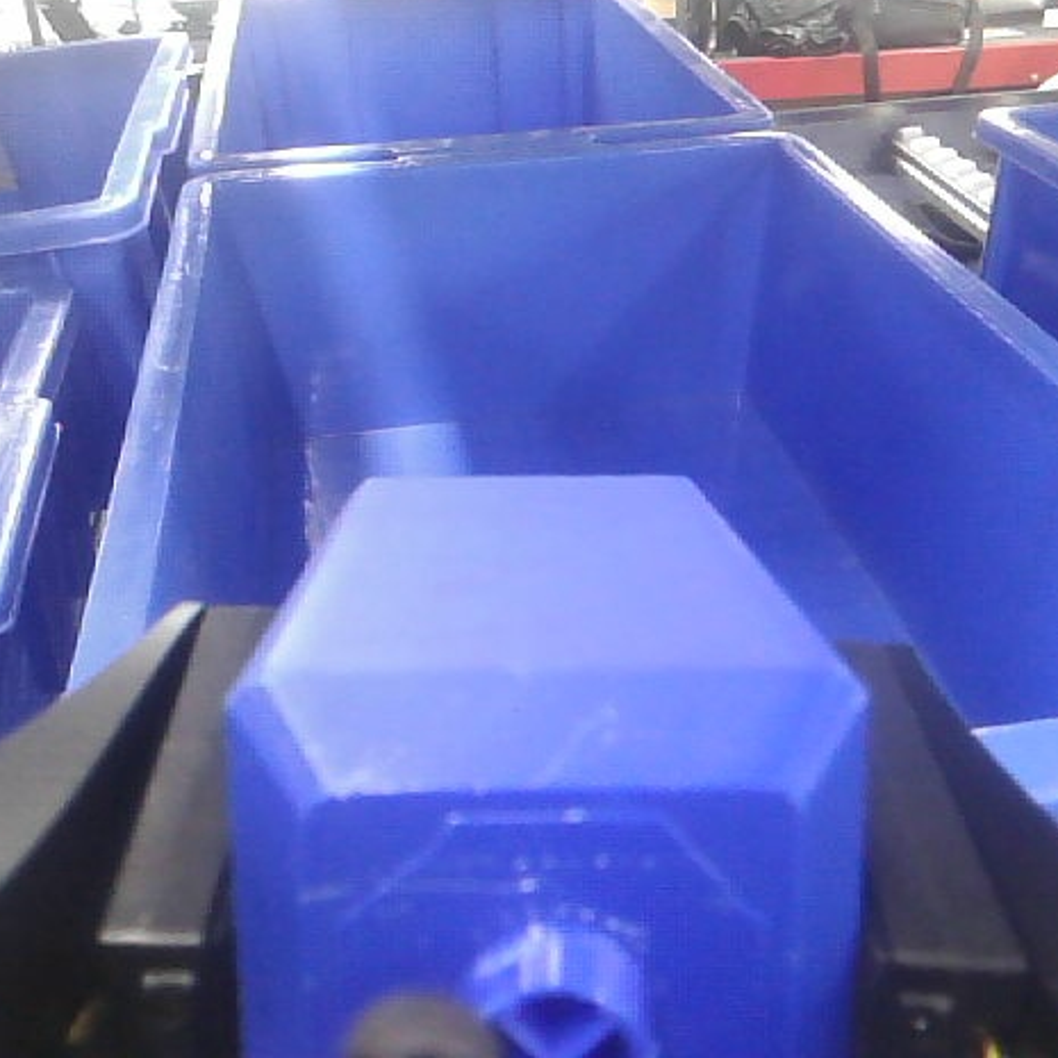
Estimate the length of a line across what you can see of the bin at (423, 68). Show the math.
True size ≈ 34.8 cm
Edges: (204, 85), (692, 48)
Size in the image = √((692 - 204)² + (85 - 48)²) = 489 px
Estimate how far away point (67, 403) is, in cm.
46.0
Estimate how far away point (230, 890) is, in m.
0.08
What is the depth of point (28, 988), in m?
0.07
